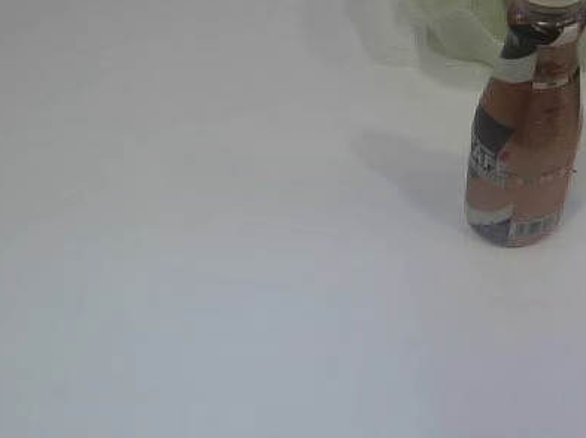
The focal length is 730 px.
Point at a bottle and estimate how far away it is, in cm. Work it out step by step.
Location: (527, 124)
Endpoints: (480, 103), (580, 114)
Size in the image = sqrt((580 - 480)**2 + (114 - 103)**2) = 101 px
Actual size ~ 5.1 cm
Depth = focal length * actual size / size in the image = 730 * 5.1 / 101 = 36.9 cm
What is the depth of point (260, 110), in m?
0.53
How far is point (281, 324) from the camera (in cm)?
41.6
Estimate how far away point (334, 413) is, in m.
0.38
